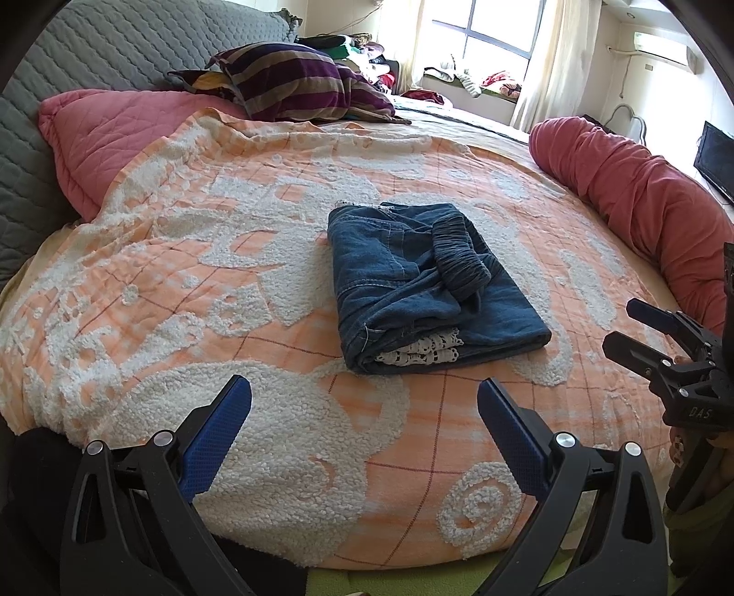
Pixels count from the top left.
Question: Which one is more distant from the lens: the spot at (427,338) or the orange-and-white tufted blanket at (192,284)?
Answer: The orange-and-white tufted blanket at (192,284).

Question: Which one is more distant from the lens: the spot at (547,418) or the orange blanket at (275,284)?
Answer: The orange blanket at (275,284).

Question: Which one is more distant from the lens: the spot at (403,515) or the spot at (401,375)?
Answer: The spot at (401,375).

